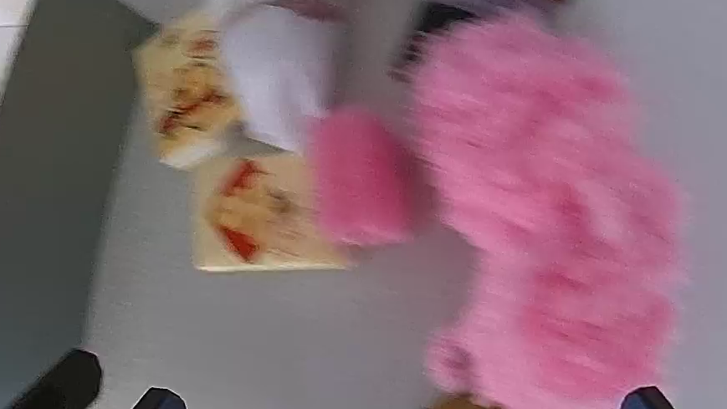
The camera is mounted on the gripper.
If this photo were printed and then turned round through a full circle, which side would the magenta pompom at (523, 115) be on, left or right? right
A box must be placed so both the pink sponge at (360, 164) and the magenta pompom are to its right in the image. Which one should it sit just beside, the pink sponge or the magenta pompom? the pink sponge
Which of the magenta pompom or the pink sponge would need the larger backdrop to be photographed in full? the magenta pompom
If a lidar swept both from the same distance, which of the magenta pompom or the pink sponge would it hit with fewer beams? the pink sponge
